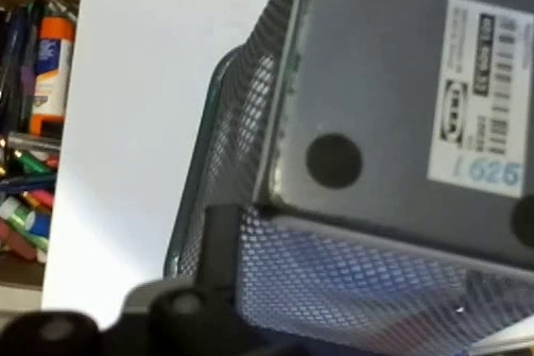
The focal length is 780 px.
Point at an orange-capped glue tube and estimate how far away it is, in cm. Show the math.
Position in the image: (54, 29)
Edges: (45, 122), (58, 16)
Span in pixels = √((58 − 45)² + (122 − 16)²) = 107 px
Real span ≈ 8.7 cm
Distance = focal length × real span / span in pixels = 780 × 8.7 / 107 = 63.4 cm
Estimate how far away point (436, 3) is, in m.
0.15
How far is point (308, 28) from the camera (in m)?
0.14
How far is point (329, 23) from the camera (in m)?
0.14
